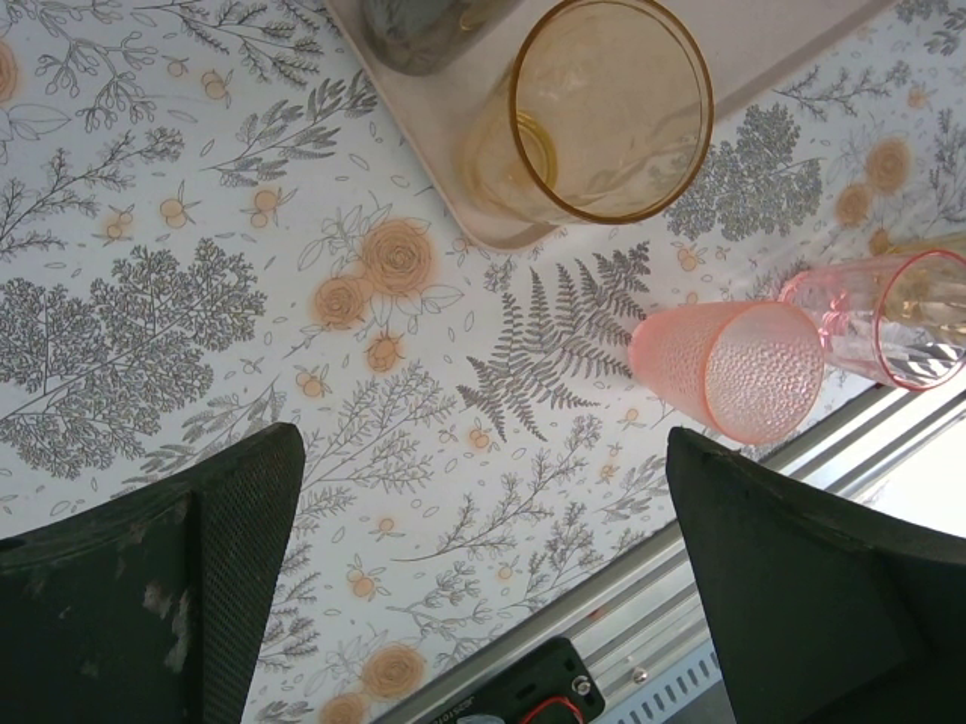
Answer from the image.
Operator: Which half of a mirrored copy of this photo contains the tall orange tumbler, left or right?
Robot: Left
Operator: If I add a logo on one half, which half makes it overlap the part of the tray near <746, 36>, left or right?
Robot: Right
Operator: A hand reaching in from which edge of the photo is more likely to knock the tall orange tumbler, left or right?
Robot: Right
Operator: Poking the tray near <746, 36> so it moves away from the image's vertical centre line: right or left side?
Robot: Left
